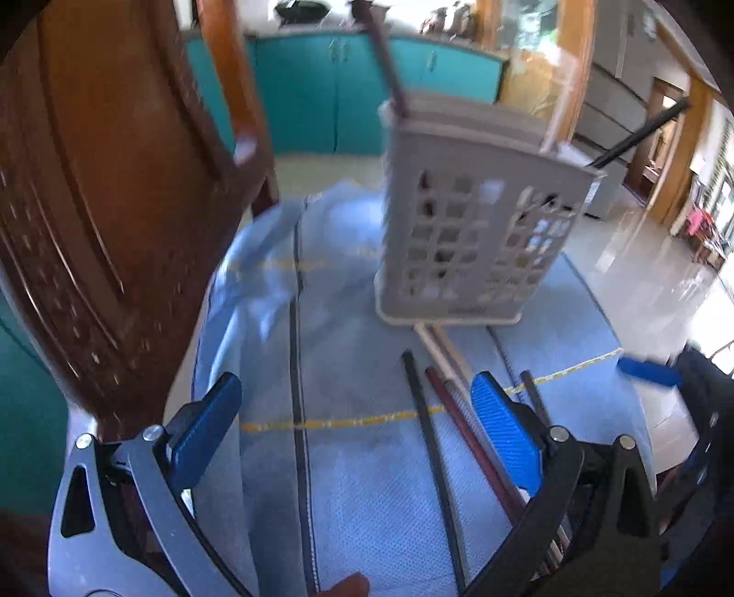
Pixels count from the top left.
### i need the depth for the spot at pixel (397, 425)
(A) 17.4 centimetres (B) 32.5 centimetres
(A) 17.4 centimetres

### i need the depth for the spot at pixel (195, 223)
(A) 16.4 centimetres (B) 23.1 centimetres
(A) 16.4 centimetres

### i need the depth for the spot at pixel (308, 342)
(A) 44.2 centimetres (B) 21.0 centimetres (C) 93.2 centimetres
(B) 21.0 centimetres

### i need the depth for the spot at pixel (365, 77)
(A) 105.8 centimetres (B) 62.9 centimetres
(A) 105.8 centimetres

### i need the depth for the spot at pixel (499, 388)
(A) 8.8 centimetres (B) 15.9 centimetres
(A) 8.8 centimetres

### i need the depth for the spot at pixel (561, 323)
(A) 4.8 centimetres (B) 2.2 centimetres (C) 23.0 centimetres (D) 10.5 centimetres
(C) 23.0 centimetres

